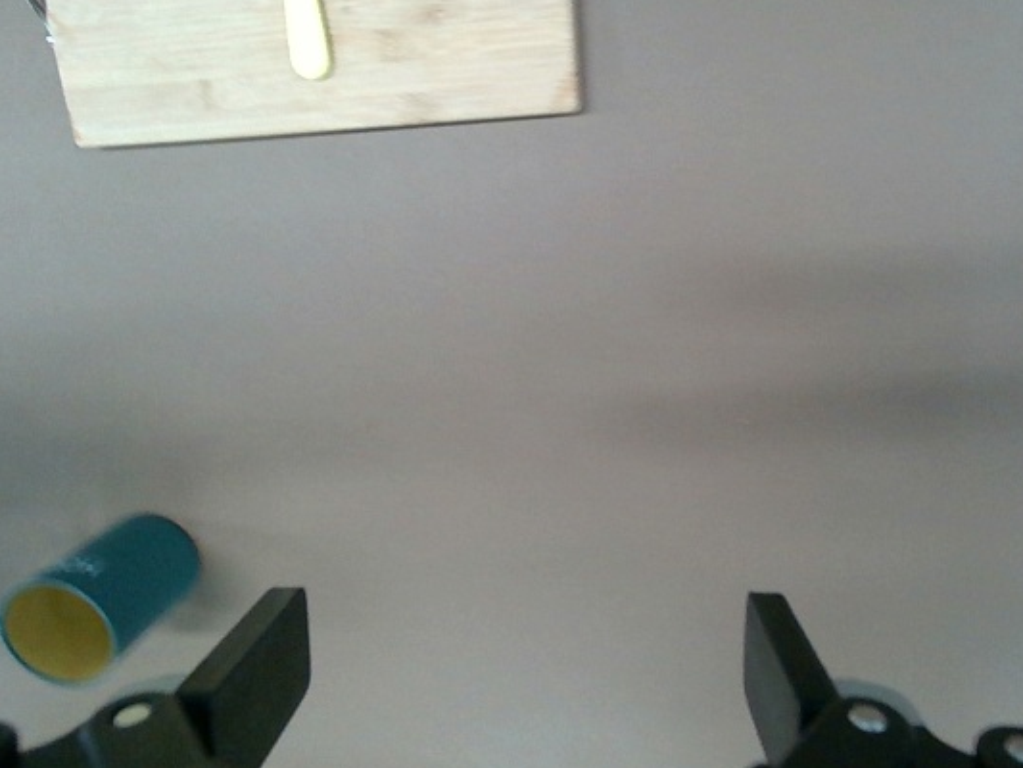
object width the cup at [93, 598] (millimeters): 74
